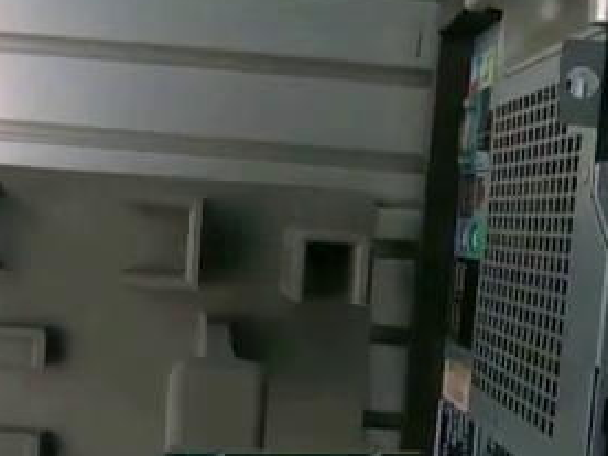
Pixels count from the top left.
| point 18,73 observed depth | 38.5cm |
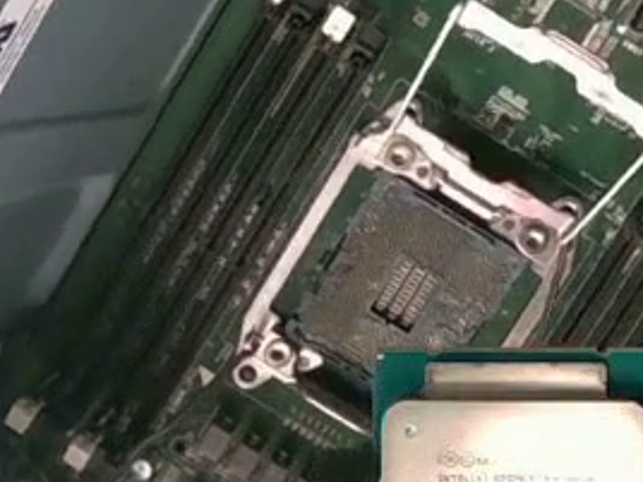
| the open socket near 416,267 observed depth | 28.9cm |
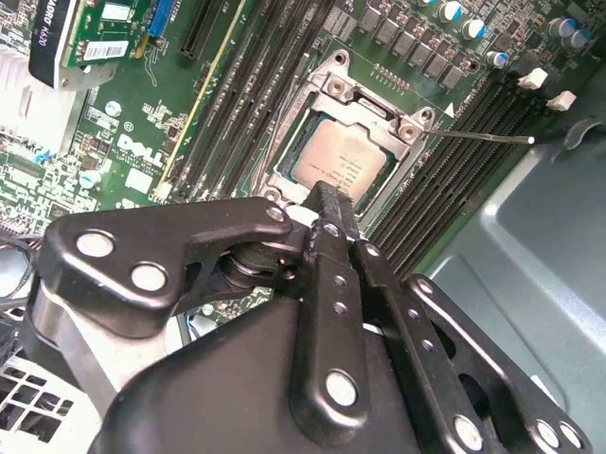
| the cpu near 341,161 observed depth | 21.1cm |
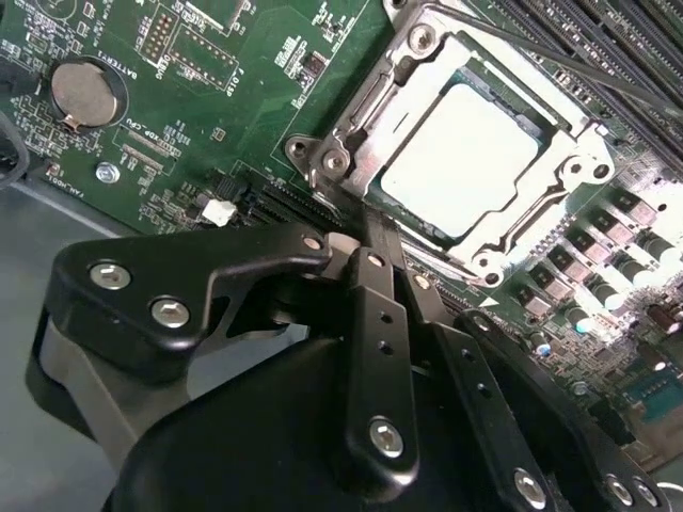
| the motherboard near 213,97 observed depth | 14.3cm |
